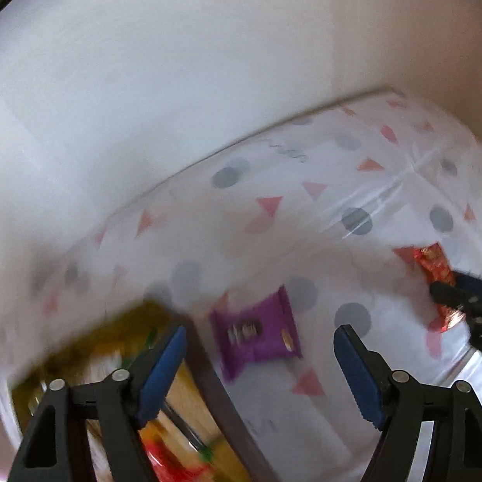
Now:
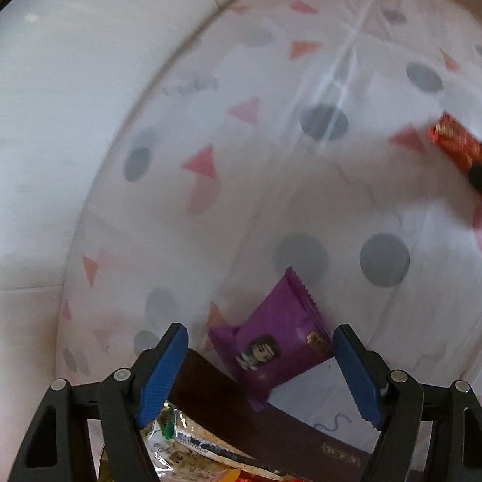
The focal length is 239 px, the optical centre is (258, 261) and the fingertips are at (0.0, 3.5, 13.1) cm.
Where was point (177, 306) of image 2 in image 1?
[200, 280]
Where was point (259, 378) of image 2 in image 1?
[239, 352]
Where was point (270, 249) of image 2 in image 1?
[283, 278]
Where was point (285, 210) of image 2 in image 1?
[305, 260]
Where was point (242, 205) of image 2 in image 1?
[280, 243]
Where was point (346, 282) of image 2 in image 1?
[320, 323]
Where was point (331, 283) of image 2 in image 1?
[310, 319]
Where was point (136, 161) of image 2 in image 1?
[225, 176]
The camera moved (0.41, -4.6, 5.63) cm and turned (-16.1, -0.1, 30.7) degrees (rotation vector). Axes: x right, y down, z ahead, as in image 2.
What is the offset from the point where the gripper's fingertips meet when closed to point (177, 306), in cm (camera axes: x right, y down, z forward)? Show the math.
Same point in image 1: (200, 280)
Lens distortion: small
Corrected for the turn = (200, 280) rotated by (16.1, 0.1, -30.7) degrees = (201, 243)
Parallax in y = 243 − 306 = -63 px
Pixels from centre = 243 − 261 = -18 px
Depth = (focal length × move down − pixels from centre × move ahead) / parallax = (239 × (-4.6) − (-18) × 5.63) / (-63) = (-1099.4 − (-101.34)) / (-63) = -998.06 / (-63) = 15.8 cm
Right of the camera ≈ -5.7 cm
Down from the camera ≈ 3.2 cm
Offset = (right, down, depth) − fingertips = (-5.7, 3.2, 15.8) − (0.0, 3.5, 13.1) = (-5.7, -0.3, 2.7) cm
Between the fingers? no
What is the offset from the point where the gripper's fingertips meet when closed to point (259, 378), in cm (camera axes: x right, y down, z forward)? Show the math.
Same point in image 1: (239, 352)
Lens distortion: significant, but it mostly cancels in the depth
Corrected for the turn = (239, 352) rotated by (16.1, 0.1, -30.7) degrees = (270, 281)
Parallax in y = 281 − 378 = -97 px
Pixels from centre = 281 − 261 = 20 px
Depth = (focal length × move down − pixels from centre × move ahead) / parallax = (239 × (-4.6) − 20 × 5.63) / (-97) = (-1099.4 − 112.6) / (-97) = -1212 / (-97) = 12.5 cm
Right of the camera ≈ 0.1 cm
Down from the camera ≈ 6.7 cm
Offset = (right, down, depth) − fingertips = (0.1, 6.7, 12.5) − (0.0, 3.5, 13.1) = (0.1, 3.2, -0.6) cm
Between the fingers? no
